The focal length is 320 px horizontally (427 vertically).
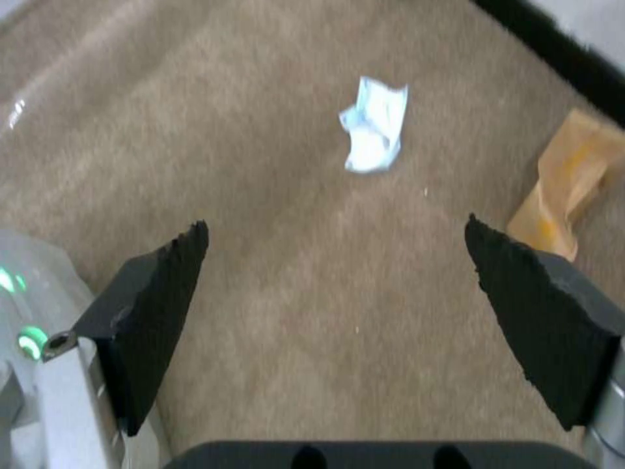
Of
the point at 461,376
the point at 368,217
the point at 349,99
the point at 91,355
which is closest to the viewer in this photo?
the point at 91,355

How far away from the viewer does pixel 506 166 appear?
51.7 cm

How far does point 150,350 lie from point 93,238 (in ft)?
1.905

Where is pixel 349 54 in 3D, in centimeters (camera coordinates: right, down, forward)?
(7.1, -26.5, 62.5)

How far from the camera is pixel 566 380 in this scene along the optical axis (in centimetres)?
8.4

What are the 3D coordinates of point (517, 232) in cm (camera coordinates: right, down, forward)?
(30.7, -0.1, 47.7)

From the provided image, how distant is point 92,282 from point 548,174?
28.96 inches

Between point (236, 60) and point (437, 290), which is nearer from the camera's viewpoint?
point (437, 290)

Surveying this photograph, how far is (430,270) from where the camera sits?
47.9 centimetres

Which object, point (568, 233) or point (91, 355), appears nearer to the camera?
point (91, 355)

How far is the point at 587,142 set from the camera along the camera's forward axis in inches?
18.58

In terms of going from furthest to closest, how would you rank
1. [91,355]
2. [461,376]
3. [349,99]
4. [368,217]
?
[349,99], [368,217], [461,376], [91,355]

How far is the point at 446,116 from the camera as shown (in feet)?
1.824

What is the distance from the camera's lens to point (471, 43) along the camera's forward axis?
595 millimetres

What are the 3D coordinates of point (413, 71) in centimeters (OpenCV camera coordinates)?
(18.6, -22.8, 59.2)

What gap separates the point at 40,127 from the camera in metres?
0.634

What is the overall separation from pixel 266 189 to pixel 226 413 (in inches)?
10.69

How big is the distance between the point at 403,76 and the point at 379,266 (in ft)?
0.929

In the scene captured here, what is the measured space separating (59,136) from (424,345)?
2.389 feet

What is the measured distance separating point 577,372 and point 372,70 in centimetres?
58.4

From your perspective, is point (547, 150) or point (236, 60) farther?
point (236, 60)

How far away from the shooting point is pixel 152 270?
90 millimetres

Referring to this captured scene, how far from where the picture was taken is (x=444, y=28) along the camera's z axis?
621mm
